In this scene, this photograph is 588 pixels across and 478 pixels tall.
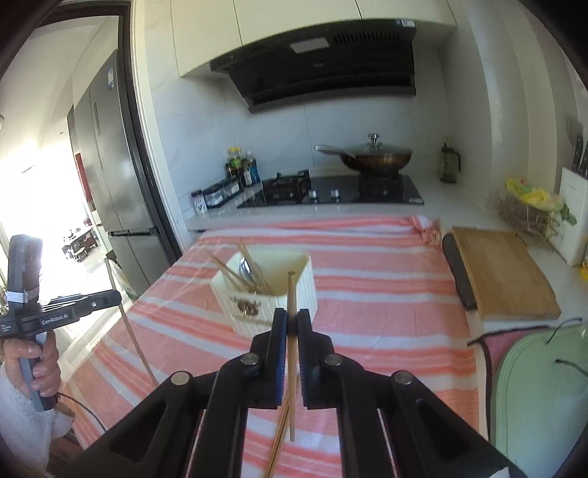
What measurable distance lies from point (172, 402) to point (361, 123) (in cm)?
123.9

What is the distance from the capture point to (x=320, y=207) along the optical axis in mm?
777

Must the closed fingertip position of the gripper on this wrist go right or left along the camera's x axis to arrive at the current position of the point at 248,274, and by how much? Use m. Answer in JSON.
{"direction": "left", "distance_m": 0.083}

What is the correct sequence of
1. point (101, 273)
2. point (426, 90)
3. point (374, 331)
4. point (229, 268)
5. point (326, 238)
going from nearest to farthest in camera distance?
point (374, 331), point (229, 268), point (326, 238), point (426, 90), point (101, 273)

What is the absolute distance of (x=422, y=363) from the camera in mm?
284

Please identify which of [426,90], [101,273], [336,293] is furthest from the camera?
[101,273]

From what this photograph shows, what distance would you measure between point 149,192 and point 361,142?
1070mm

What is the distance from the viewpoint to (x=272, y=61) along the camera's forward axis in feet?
2.464

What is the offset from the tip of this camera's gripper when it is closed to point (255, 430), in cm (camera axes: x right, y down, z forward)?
(-5.2, 21.9, 12.2)

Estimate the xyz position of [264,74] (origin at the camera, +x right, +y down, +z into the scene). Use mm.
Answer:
(-124, -861, 823)

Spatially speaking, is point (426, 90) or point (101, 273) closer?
point (426, 90)

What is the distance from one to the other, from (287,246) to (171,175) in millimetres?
633

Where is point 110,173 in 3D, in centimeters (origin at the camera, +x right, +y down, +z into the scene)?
(-102.2, -45.7, 91.9)

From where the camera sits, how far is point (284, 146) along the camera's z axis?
1186 mm

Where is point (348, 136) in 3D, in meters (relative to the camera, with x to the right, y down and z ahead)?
(0.306, -0.614, 1.044)

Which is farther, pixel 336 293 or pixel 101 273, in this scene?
pixel 101 273

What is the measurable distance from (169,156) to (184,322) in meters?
0.745

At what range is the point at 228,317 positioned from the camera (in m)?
0.400

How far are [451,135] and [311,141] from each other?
76.1 centimetres

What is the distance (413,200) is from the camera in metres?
0.690

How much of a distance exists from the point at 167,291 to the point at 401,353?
24.35 inches

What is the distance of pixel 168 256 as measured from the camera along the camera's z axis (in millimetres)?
1048

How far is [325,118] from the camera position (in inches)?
40.52

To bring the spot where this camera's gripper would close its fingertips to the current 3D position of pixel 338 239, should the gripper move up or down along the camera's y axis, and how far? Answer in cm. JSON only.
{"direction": "up", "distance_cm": 8.1}

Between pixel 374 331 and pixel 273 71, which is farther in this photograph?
pixel 273 71

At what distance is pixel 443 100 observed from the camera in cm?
73.4

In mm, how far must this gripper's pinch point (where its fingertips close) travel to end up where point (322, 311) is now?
325
